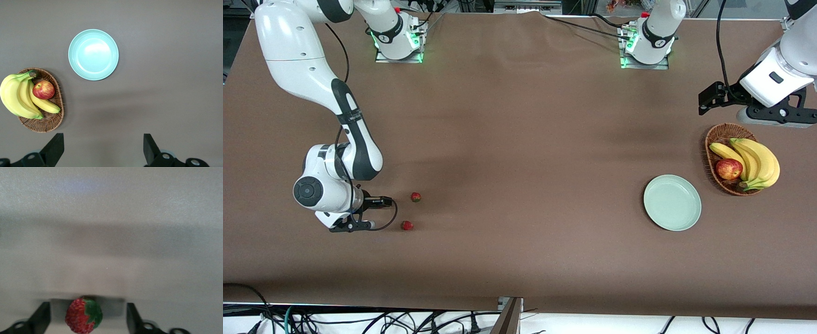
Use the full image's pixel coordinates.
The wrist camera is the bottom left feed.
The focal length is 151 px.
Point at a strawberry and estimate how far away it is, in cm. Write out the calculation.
Pixel: (83, 316)
Endpoints: (69, 326), (98, 304)
Size in the image = sqrt((98 - 69)^2 + (326 - 304)^2) = 36 px
Actual size: about 3.3 cm
Distance = focal length * actual size / size in the image = 151 * 3.3 / 36 = 13.8 cm
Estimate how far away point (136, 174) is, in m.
0.13
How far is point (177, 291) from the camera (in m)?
0.15
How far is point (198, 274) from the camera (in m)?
0.15
